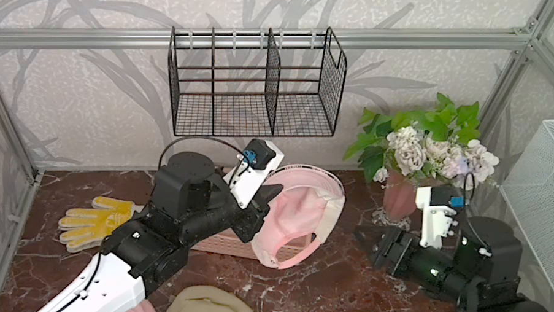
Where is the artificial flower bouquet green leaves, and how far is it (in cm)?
(442, 140), 87.0 cm
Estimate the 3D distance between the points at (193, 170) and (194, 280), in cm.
52.5
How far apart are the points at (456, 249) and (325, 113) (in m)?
0.480
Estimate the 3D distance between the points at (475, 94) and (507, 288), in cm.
71.9
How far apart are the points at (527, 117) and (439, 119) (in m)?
0.293
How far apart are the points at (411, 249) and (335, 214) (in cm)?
19.4
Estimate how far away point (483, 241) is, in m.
0.531
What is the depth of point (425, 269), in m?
0.622
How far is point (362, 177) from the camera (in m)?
0.909
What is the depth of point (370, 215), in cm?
113.5
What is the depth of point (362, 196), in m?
1.181
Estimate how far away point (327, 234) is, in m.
0.838
